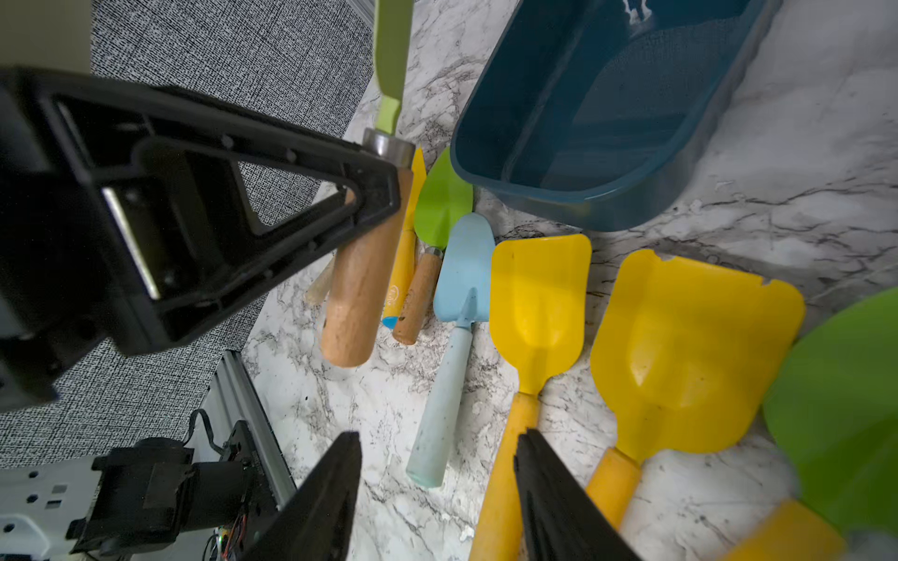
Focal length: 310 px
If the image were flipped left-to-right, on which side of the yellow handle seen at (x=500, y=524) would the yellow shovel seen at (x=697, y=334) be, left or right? Left
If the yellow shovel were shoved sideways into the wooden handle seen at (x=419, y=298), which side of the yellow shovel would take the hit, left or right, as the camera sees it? Left
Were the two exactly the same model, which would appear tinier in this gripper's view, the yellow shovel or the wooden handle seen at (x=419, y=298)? The wooden handle
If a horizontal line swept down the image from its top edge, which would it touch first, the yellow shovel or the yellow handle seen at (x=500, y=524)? The yellow shovel
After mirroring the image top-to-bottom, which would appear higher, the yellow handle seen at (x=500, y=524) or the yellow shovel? The yellow handle
